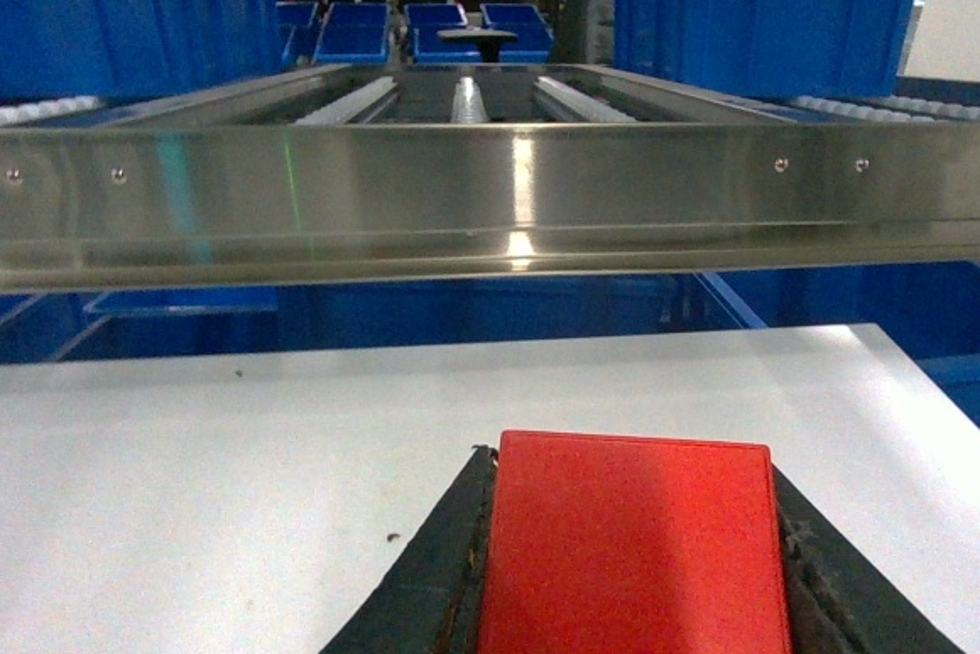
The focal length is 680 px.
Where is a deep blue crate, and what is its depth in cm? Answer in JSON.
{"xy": [756, 27], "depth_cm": 86.1}
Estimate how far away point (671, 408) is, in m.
0.47
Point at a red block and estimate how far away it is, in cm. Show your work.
Pixel: (636, 583)
Edges: (487, 572), (781, 572)
Size in the image = 781 - 487 = 294 px
Real size ~ 3.2 cm
Distance from the camera = focal length * real size / size in the image = 680 * 3.2 / 294 = 7.4 cm
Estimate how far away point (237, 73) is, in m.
0.95
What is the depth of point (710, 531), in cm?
7.9
